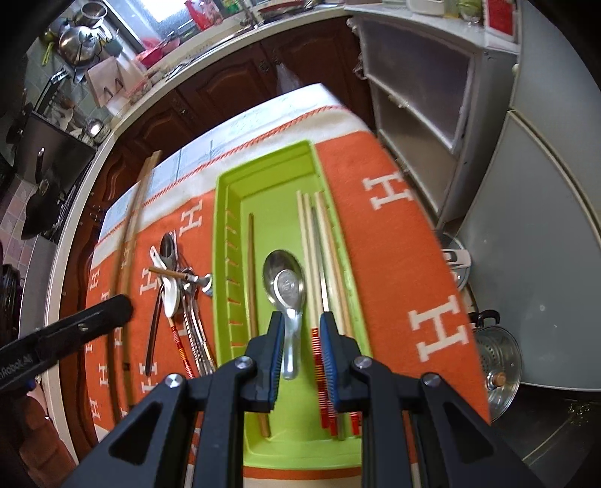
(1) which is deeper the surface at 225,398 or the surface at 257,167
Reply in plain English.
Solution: The surface at 257,167 sits farther back.
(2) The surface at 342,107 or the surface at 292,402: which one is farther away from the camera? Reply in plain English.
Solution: I'd go with the surface at 342,107.
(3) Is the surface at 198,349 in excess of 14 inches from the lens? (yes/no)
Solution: No.
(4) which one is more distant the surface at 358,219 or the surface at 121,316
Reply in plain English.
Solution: The surface at 358,219 lies farther out.
